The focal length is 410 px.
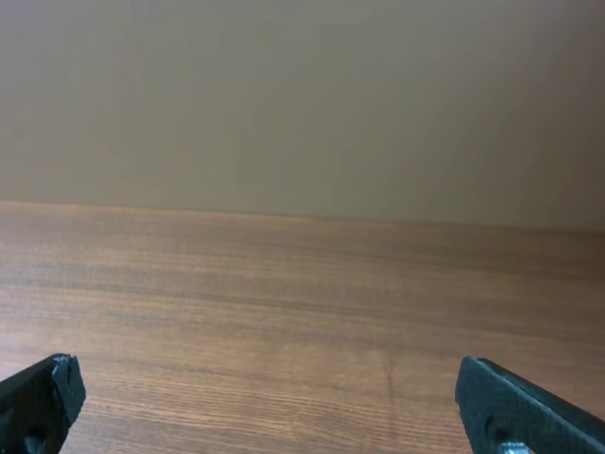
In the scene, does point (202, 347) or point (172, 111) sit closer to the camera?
point (202, 347)

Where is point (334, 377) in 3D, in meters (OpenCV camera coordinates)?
(0.026, 0.126, 0.346)

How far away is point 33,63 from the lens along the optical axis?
536 millimetres

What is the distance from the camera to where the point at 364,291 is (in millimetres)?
464

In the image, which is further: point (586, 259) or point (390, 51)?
point (586, 259)

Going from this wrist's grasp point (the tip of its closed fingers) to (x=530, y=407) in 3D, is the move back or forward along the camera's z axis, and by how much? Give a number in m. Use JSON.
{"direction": "back", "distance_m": 0.020}

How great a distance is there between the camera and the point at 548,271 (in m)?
0.53

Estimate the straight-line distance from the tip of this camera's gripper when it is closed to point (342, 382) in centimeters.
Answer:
26.9

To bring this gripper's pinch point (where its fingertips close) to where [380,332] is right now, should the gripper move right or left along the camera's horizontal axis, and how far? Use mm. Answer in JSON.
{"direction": "right", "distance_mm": 82}

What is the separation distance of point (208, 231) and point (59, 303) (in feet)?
0.71

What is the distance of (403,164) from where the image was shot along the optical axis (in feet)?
1.95

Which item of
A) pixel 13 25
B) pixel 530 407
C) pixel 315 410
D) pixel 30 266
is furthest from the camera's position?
pixel 13 25

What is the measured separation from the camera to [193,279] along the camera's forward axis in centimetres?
46.6

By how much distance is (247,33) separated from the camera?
0.52 m

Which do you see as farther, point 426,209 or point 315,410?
point 426,209

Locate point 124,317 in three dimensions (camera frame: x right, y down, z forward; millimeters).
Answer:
(-180, 91, 398)

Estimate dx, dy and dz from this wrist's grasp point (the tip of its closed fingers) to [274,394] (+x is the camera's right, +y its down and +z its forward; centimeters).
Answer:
(-1.5, 9.9, 23.2)

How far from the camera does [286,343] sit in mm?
381

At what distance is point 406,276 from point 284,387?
22.6 centimetres

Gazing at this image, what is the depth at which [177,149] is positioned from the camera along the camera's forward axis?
59.1cm

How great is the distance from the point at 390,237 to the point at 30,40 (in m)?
0.56

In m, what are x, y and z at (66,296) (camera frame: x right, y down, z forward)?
(-0.254, 0.075, 0.420)

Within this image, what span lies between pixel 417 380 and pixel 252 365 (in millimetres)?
140

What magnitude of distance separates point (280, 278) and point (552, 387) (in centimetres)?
27.5

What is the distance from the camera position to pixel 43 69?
0.54m

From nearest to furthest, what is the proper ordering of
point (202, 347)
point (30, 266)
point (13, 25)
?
point (202, 347)
point (30, 266)
point (13, 25)

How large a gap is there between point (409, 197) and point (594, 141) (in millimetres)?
246
